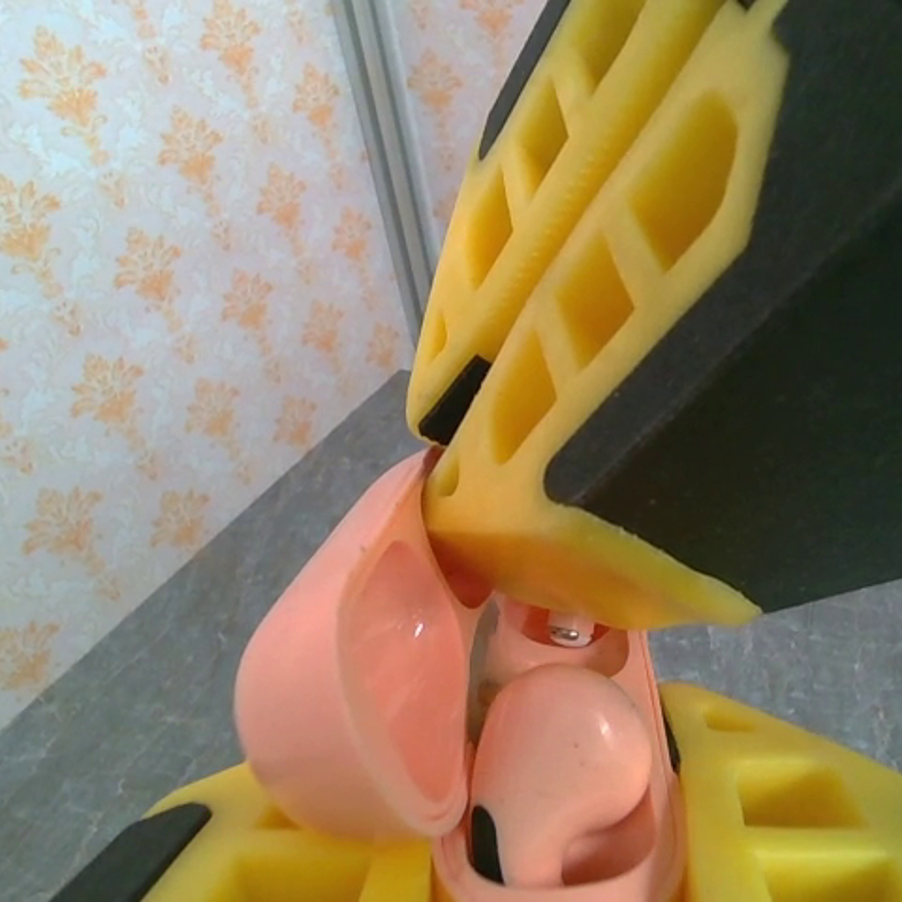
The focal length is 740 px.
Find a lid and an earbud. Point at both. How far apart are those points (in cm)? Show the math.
Lid: pixel (354, 671), depth ≈ 5.4 cm
Earbud: pixel (562, 765), depth ≈ 5.9 cm
Gap across the image ≈ 1.8 cm
Depth gap = 5.9 - 5.4 = 0.5 cm
Total distance = sqrt(gap across the image^2 + depth gap^2) = sqrt(1.8^2 + 0.5^2) = 1.9 cm
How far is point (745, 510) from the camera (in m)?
0.059
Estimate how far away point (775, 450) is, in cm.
5.2
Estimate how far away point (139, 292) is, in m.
0.530
